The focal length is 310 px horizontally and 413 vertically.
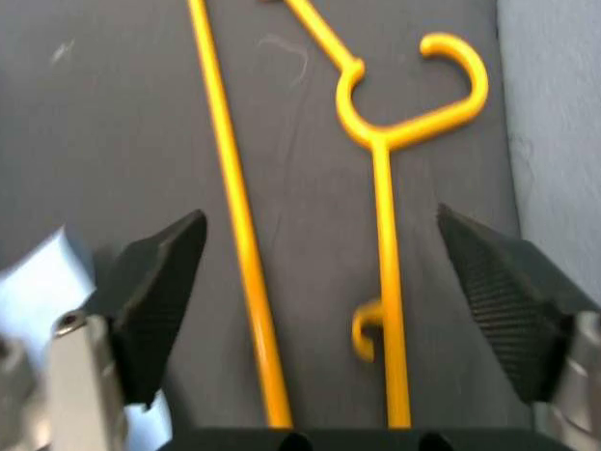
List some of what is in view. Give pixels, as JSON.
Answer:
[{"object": "hanger", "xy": [376, 148]}]

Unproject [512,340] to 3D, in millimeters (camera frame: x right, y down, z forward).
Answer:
(60, 24, 88)

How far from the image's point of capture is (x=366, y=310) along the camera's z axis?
0.570ft

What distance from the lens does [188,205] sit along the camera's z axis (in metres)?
0.197

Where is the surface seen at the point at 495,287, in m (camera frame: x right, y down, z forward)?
(0.059, 0.014, 0.094)

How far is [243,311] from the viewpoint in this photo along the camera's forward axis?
180 millimetres

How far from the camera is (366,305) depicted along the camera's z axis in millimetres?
179

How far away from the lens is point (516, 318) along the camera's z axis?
0.086 m

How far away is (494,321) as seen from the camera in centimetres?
9.5

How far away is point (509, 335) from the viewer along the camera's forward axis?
0.089m

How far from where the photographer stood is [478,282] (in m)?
0.103
